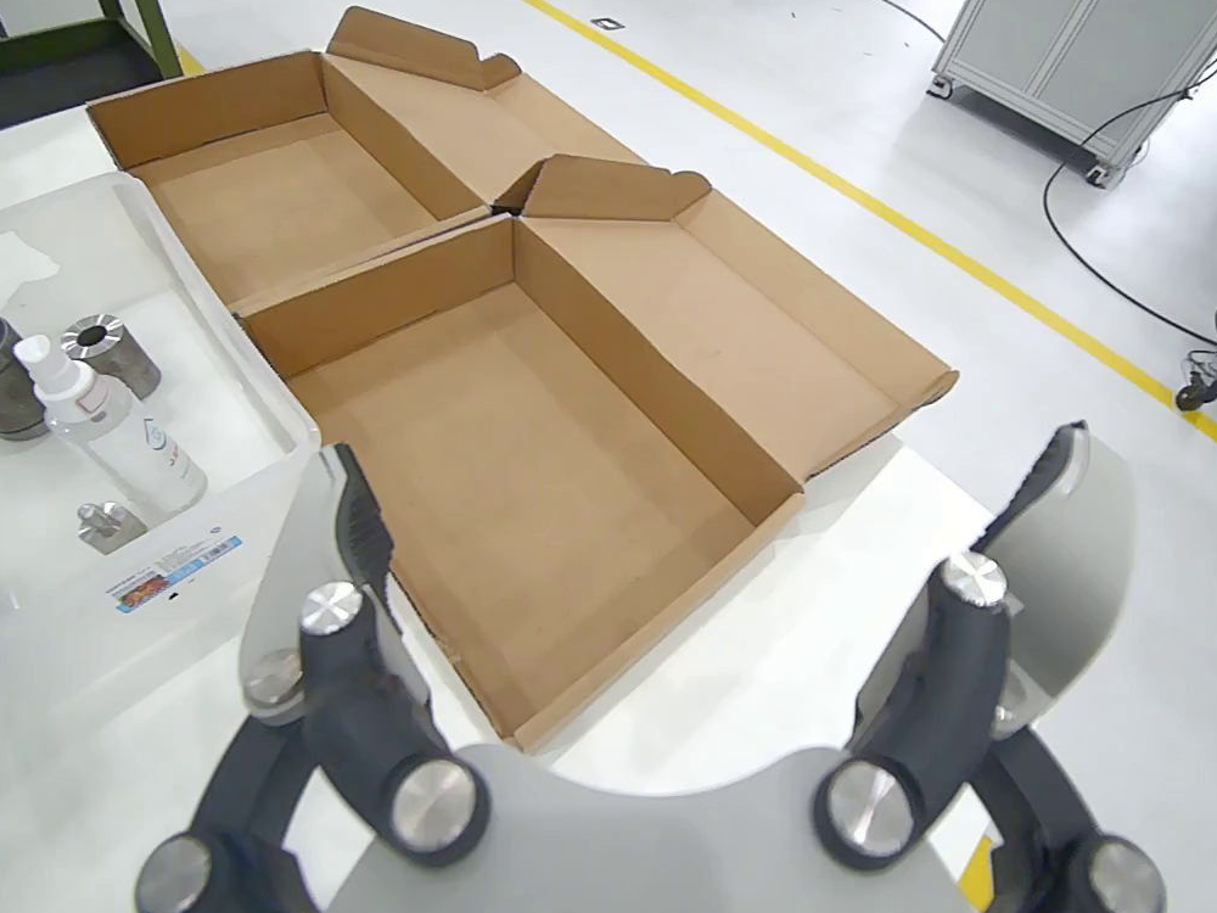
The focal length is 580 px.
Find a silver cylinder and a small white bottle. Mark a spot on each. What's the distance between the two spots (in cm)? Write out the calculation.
Silver cylinder: pixel (100, 339), depth ~ 37.2 cm
Small white bottle: pixel (95, 410), depth ~ 28.3 cm
Difference across the image ~ 10.3 cm
Depth difference = 37.2 - 28.3 = 8.9 cm
Total distance = sqrt(difference across the image**2 + depth difference**2) = sqrt(10.3**2 + 8.9**2) = 13.6 cm
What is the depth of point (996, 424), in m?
1.436
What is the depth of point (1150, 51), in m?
2.156
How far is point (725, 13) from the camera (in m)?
2.798
